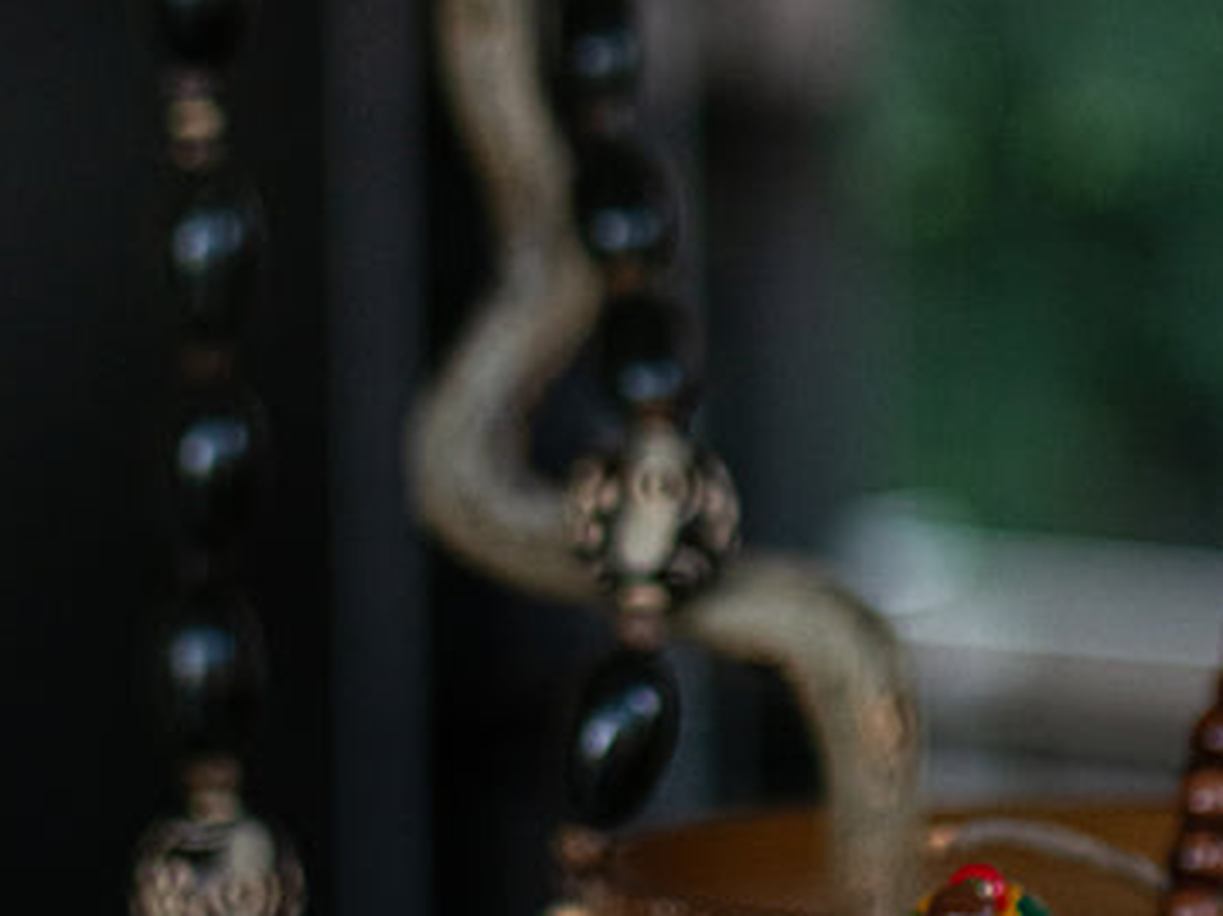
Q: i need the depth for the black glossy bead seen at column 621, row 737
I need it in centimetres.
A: It's roughly 50.2 cm from the lens.
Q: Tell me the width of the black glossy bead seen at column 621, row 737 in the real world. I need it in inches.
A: I'd estimate 0.5 in.
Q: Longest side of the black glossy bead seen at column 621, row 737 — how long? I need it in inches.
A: I make the black glossy bead seen at column 621, row 737 about 0.9 in.
